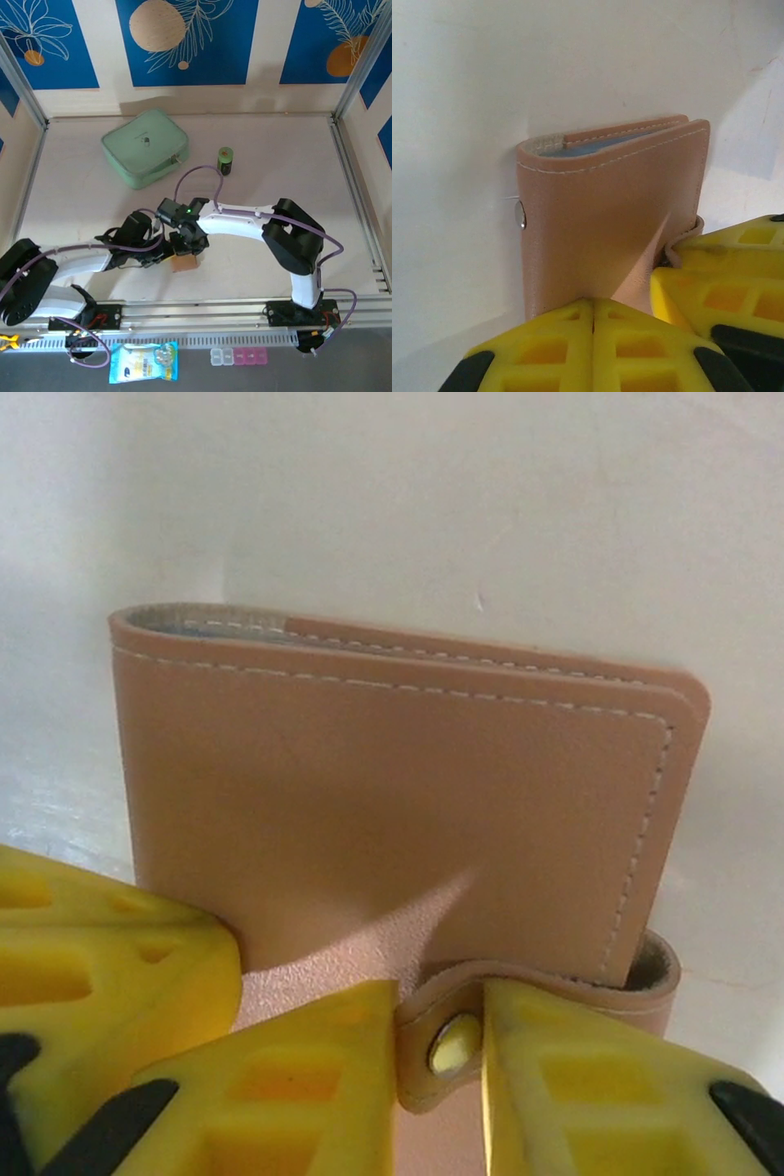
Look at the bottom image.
Q1. The holder at (x=407, y=802): nearer than 2 cm to the end effector's fingertips? Reply YES or NO.
A1. NO

